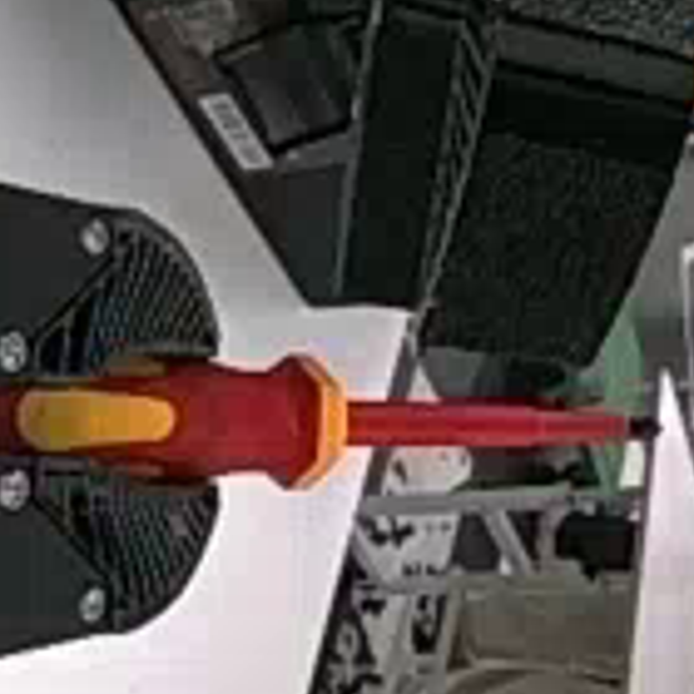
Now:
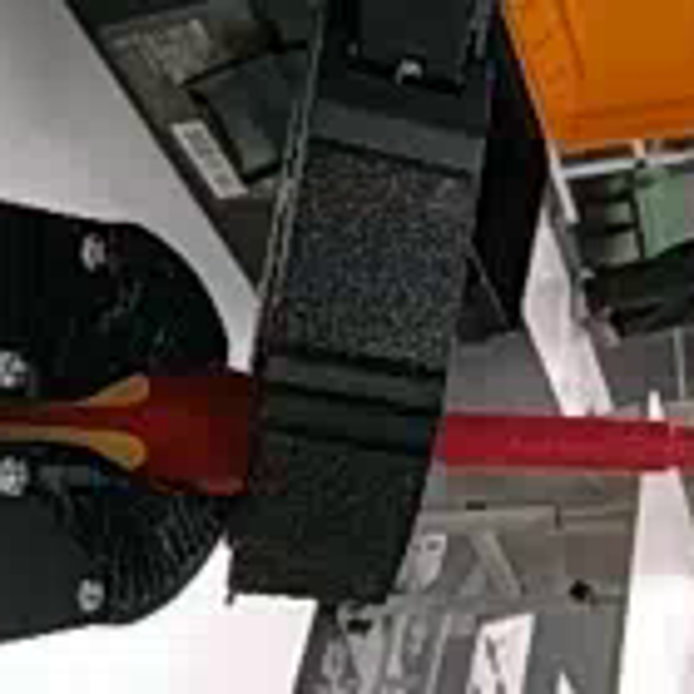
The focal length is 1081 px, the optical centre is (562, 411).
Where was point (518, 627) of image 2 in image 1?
hidden
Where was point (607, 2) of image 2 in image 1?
out of view
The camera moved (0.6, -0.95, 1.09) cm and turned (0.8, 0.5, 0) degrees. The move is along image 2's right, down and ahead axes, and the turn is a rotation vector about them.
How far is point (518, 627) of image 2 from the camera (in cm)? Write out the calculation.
Match in image 1: hidden, so can't triangulate
Depth ≈ 324.2 cm
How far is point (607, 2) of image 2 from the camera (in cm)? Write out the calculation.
Match in image 1: out of view, so can't triangulate
Depth ≈ 69.3 cm
